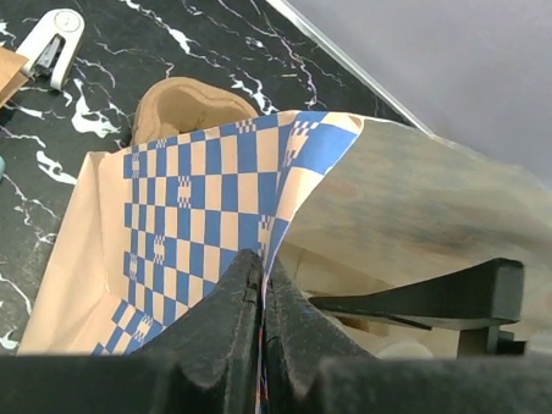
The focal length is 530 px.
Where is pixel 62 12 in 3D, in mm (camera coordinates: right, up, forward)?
(-177, 162, 432)

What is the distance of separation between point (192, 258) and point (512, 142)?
1.764 feet

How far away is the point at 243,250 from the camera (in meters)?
0.14

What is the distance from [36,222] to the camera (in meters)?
0.40

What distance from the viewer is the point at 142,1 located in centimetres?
49.7

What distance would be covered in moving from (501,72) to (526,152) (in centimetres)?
12.0

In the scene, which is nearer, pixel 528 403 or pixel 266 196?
pixel 528 403

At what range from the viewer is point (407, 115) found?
62.4cm

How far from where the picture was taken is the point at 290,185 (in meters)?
0.13

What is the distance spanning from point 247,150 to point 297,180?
1.39 inches

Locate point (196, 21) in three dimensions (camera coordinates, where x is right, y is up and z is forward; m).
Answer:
(-0.079, 0.184, 0.518)

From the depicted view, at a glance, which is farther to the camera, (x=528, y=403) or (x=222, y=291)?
(x=222, y=291)

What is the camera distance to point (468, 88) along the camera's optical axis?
58.5 centimetres

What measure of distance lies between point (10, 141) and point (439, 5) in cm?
41.7

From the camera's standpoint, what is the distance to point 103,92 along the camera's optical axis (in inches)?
17.96

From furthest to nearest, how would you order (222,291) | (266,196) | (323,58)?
(323,58) → (266,196) → (222,291)

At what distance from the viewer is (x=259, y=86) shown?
1.741 ft

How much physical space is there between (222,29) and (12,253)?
292mm

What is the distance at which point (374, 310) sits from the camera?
0.24 m

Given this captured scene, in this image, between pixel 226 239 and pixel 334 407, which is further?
pixel 226 239

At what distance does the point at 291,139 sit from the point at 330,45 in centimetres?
48.6

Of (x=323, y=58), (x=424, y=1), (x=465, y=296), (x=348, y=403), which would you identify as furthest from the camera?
(x=323, y=58)

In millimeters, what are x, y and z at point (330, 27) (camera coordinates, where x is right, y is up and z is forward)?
(62, 205, 599)
